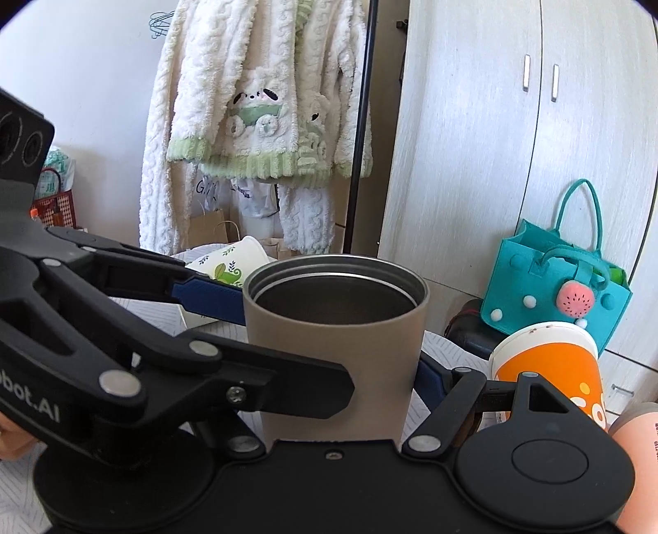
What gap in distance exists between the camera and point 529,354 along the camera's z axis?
158 mm

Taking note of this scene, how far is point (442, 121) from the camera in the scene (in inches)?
25.11

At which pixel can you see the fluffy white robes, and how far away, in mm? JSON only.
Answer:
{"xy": [255, 123], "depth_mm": 546}

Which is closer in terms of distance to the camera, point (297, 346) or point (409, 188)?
point (297, 346)

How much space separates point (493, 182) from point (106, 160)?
1409 mm

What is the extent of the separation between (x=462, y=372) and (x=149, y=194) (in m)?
0.876

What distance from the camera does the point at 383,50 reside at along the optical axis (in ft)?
2.653

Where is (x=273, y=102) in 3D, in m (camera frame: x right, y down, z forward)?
(-0.118, -0.369, 0.528)

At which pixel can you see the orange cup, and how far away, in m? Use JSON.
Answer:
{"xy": [551, 362], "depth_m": 0.143}

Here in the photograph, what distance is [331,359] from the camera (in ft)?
0.295

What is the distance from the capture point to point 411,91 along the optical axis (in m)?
0.645

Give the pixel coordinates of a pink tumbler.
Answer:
[637,452]

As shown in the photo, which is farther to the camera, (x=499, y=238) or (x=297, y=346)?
(x=499, y=238)

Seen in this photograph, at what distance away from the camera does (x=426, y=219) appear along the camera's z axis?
0.756 m

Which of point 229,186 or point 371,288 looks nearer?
point 371,288

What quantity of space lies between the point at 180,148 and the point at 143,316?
393 mm

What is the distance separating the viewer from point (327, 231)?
965mm

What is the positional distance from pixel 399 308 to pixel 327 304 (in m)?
0.034

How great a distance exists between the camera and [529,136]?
0.534 meters

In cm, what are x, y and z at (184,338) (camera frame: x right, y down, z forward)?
(-3.4, 1.2, 6.4)
